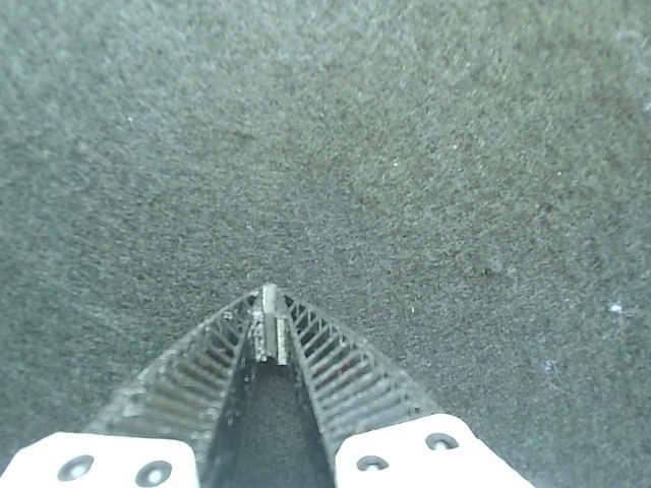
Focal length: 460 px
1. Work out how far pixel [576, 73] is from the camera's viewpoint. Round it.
5 inches.
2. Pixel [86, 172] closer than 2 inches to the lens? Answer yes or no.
No.
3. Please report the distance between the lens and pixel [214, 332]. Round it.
4 inches.
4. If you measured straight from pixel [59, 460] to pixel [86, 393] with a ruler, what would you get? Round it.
3 inches.
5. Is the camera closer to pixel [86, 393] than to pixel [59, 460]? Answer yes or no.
No.
